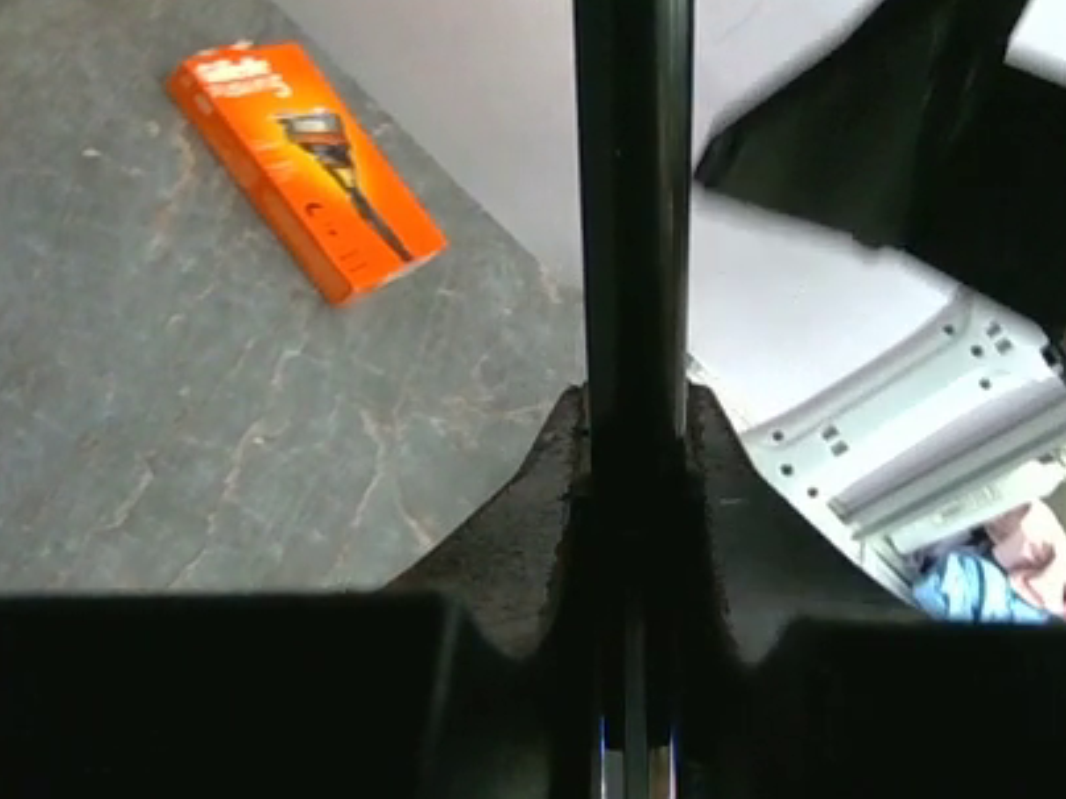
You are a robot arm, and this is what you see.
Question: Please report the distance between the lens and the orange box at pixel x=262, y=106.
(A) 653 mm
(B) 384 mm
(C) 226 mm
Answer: A

